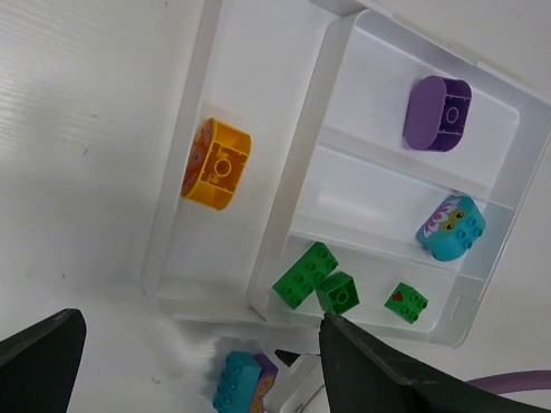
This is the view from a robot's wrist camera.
<question>hey, in this photo is the cyan lego at x=455, y=226 on the left or right side of the green brick at x=337, y=293? Answer in JSON.</question>
<answer>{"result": "right"}</answer>
<question>Which direction, right or left, would a robot push the purple lego at x=438, y=108 to get it to the green lego at x=315, y=267? Answer in JSON.</question>
<answer>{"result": "left"}</answer>
<question>Starting at the cyan lego at x=455, y=226 in the picture, would you move down or up to reach the purple lego at x=438, y=108? Answer in JSON.</question>
<answer>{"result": "up"}</answer>
<question>Compared to the green lego at x=315, y=267, is the purple lego at x=438, y=108 down or up on screen? Answer in JSON.</question>
<answer>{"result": "up"}</answer>
<question>Would going 10 cm forward leave the gripper's fingertips short of the purple lego at x=438, y=108? Answer in JSON.</question>
<answer>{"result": true}</answer>
<question>To get to the purple lego at x=438, y=108, what vertical direction in the photo does the green brick at x=337, y=293 need to move in? Answer in JSON.</question>
<answer>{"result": "up"}</answer>
